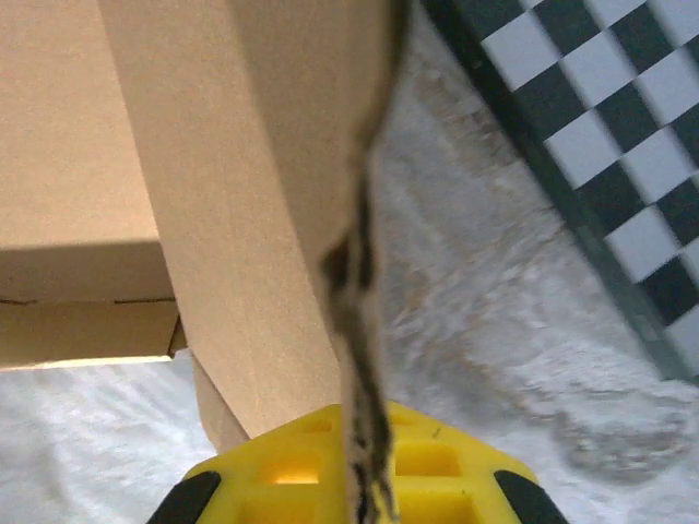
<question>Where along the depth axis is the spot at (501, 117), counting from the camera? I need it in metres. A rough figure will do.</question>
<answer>Roughly 0.32 metres.</answer>
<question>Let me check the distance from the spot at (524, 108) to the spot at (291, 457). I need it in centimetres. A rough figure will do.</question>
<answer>The distance is about 29 centimetres.</answer>
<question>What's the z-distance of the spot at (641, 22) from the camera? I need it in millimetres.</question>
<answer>Close to 293 millimetres.</answer>
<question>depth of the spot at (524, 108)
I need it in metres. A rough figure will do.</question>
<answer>That's 0.29 metres.</answer>
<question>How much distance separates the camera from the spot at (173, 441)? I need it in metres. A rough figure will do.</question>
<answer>About 0.31 metres from the camera.</answer>
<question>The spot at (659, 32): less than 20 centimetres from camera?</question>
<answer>No.</answer>
